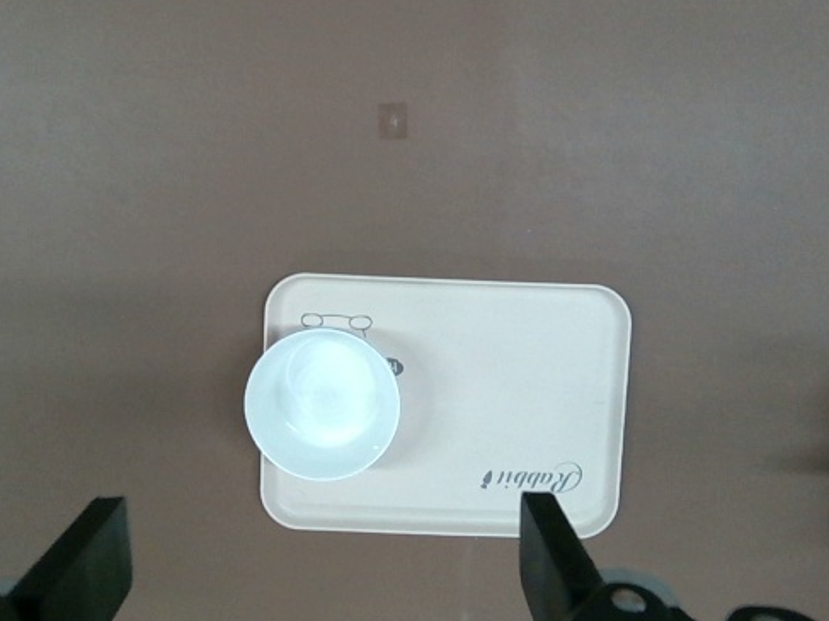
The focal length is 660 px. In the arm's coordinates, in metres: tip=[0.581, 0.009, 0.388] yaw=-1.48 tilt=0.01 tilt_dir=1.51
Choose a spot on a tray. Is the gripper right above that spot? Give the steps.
Tray: at (513, 370)
Where the gripper would land: (364, 291)
Offset right in the picture ~ 0.125 m
Offset up in the picture ~ -0.071 m
Picture right, in the arm's axes = (cos(yaw), sin(yaw)) = (cos(-1.48), sin(-1.48)) = (0.091, -0.996)
Picture up, in the arm's axes = (-sin(yaw), cos(yaw)) = (0.996, 0.091)
Move = offset right * picture right + offset up * picture up = 0.125 * (0.091, -0.996) + (-0.071) * (0.996, 0.091) = (-0.059, -0.131) m
New position = tip + move = (0.581, 0.009) + (-0.059, -0.131) = (0.522, -0.122) m
Length of the move = sqrt((-0.059)**2 + (-0.131)**2) = 0.144 m
Lined up (within 0.02 m)? 0.144 >= 0.02, so no
